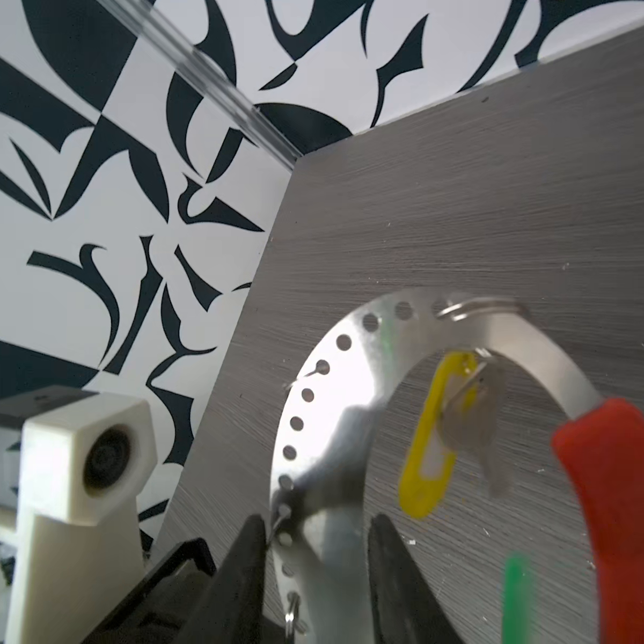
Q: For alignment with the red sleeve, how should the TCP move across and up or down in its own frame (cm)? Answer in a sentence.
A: Move 6.3 cm right and 2.6 cm up.
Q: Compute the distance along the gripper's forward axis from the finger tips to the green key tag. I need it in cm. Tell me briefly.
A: Roughly 6.8 cm ahead of the tips.
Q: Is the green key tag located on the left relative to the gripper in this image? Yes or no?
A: no
